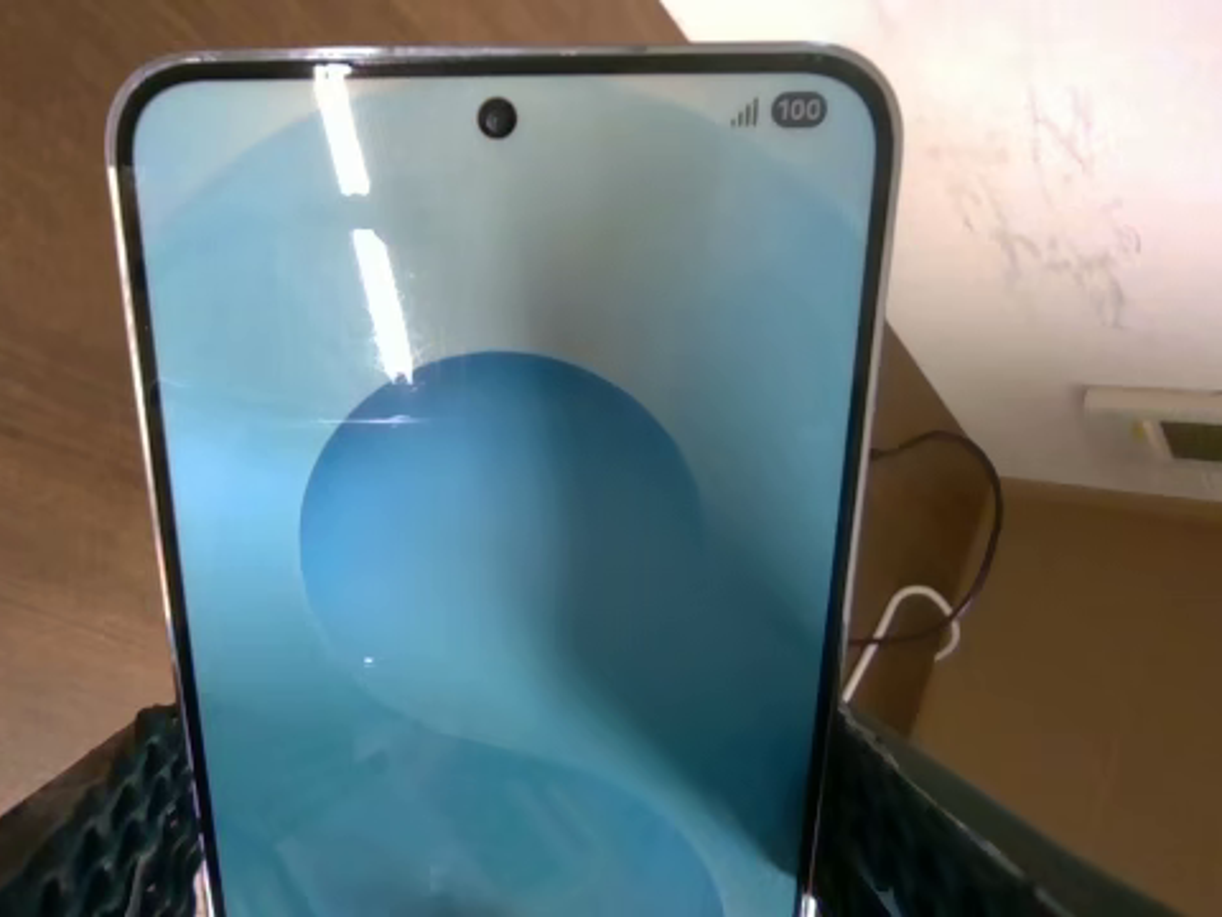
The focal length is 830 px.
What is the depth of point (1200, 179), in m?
0.497
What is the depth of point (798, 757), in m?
0.091
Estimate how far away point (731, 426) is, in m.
0.081
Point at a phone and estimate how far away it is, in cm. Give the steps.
Pixel: (502, 266)
Endpoints: (153, 485), (858, 480)
Apparent size = sqrt((858 - 153)^2 + (485 - 480)^2) = 705 px
Real size ≈ 7.1 cm
Depth = focal length * real size / apparent size = 830 * 7.1 / 705 = 8.4 cm
